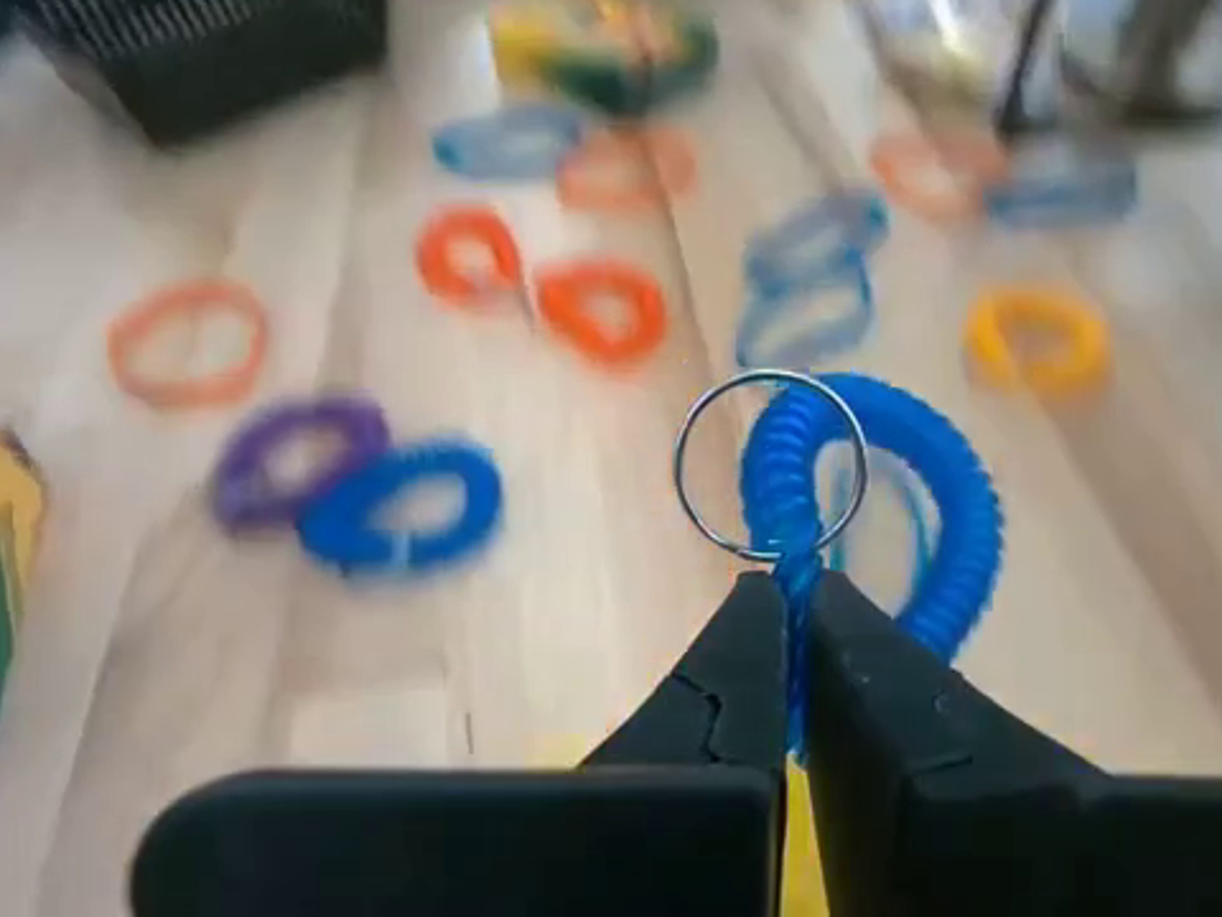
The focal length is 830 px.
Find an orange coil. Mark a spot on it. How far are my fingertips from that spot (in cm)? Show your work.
Where the fingertips would meet: pixel (803, 602), depth ≈ 10.9 cm
Orange coil: pixel (187, 301), depth ≈ 31.9 cm
Ahead = object depth - fingertip depth = 31.9 - 10.9 = 21.0 cm
Right of the fingertips ≈ -22.0 cm
Down from the fingertips ≈ -8.1 cm
Distance = √(ahead² + right² + down²) = √(21.0² + (-22.0)² + (-8.1)²) = 31.5 cm
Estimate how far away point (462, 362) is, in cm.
30.0
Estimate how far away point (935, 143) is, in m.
0.405
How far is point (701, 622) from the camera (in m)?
0.235
